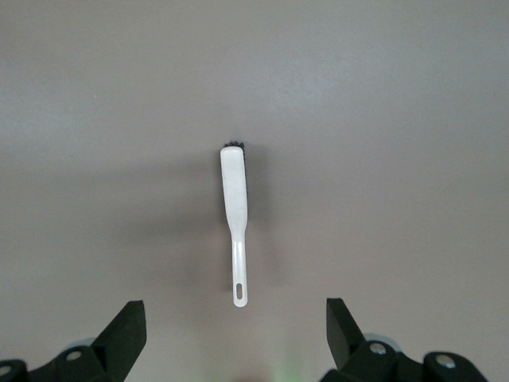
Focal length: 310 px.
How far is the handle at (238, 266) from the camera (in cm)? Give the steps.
True span ≈ 11.7 cm
Endpoints: (238, 240), (240, 306)
Span in pixels = sqrt((240 - 238)^2 + (306 - 240)^2) = 66 px
Distance = focal length * true span / span in pixels = 310 * 11.7 / 66 = 55.0 cm
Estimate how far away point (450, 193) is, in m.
0.564
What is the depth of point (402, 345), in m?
0.643
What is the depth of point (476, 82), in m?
0.516
